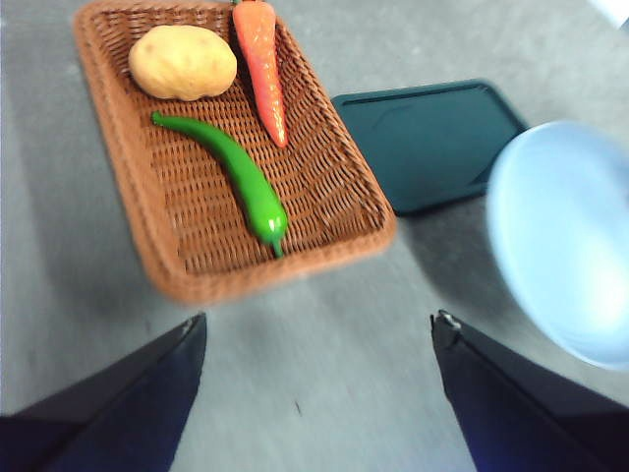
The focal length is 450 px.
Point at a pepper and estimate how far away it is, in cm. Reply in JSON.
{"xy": [231, 172], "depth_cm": 37.3}
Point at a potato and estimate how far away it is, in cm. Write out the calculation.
Location: (182, 62)
Endpoints: (128, 62), (236, 62)
Span in pixels = 236 - 128 = 108 px
Real span ≈ 9.2 cm
Distance = focal length * real span / span in pixels = 450 * 9.2 / 108 = 38.3 cm
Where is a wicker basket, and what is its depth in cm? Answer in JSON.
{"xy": [156, 225], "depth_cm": 30.4}
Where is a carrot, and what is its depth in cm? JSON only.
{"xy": [262, 64], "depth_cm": 41.9}
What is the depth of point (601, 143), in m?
0.402
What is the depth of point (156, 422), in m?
0.095
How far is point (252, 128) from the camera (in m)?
0.433
